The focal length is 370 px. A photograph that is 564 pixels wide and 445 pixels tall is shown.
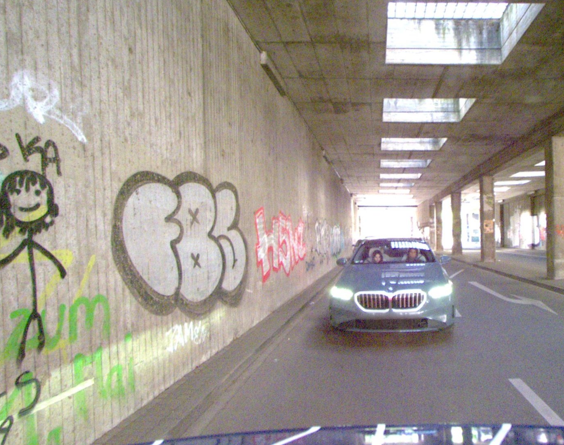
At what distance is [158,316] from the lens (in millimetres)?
3972

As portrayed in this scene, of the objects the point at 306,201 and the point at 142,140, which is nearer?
the point at 142,140

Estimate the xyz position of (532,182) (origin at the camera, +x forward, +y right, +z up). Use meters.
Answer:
(21.25, 16.39, 2.78)

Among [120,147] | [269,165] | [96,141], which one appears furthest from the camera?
[269,165]

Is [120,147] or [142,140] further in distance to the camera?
[142,140]

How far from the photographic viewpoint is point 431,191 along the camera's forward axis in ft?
87.4

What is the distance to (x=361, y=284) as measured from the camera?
542cm

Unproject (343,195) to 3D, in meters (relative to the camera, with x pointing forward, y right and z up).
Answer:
(23.00, 3.99, 1.68)

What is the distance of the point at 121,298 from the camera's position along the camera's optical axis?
11.6ft

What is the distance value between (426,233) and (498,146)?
973 inches

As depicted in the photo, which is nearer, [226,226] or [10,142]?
[10,142]

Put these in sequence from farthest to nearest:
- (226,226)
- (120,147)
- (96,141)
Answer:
(226,226) → (120,147) → (96,141)

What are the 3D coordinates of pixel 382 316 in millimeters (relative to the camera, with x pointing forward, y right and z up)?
(4675, 1334, -1237)

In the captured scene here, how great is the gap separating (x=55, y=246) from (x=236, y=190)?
3243 millimetres

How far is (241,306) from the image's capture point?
602 cm

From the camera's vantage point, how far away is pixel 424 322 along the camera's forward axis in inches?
179

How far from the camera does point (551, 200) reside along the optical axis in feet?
29.1

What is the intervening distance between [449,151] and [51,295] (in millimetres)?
13580

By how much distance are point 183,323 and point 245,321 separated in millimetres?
1850

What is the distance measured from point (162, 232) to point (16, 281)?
59.8 inches

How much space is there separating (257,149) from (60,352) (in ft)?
15.8

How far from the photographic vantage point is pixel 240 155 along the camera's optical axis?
247 inches

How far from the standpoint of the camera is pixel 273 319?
7.51m
